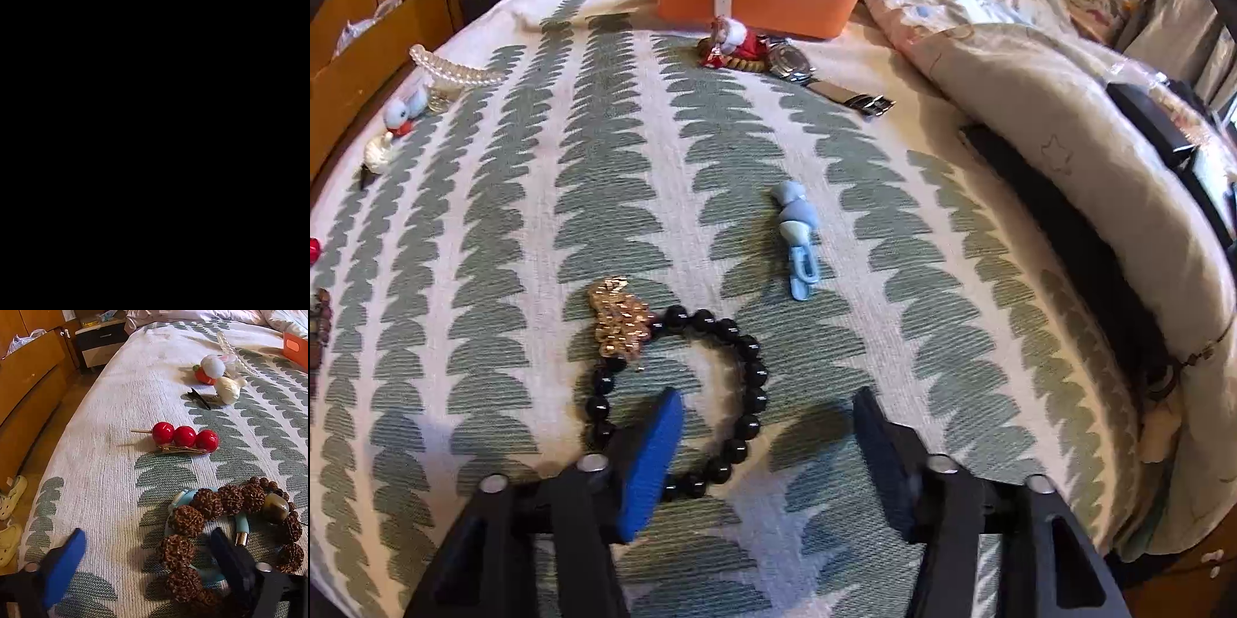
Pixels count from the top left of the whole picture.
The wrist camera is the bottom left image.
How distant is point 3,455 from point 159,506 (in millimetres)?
775

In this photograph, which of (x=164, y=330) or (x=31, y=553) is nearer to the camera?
(x=31, y=553)

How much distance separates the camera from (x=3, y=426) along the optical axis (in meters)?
0.56

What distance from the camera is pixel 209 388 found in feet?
0.76

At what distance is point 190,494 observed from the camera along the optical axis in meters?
0.11

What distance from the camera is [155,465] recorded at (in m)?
0.15

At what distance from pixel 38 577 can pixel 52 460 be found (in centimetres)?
18.0

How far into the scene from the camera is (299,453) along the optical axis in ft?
0.49

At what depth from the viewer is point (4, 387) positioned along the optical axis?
0.51 m

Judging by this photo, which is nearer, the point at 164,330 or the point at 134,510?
the point at 134,510

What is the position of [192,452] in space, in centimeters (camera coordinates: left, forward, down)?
(-3.1, 14.9, -1.0)

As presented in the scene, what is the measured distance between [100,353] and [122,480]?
1.54m

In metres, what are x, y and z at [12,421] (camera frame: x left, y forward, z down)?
(0.598, 0.619, -0.201)

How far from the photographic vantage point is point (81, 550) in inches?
3.85

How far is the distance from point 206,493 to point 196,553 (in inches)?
1.49

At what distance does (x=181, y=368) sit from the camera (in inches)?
10.68

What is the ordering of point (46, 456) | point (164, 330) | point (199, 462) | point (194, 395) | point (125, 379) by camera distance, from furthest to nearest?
point (46, 456) > point (164, 330) > point (125, 379) > point (194, 395) > point (199, 462)
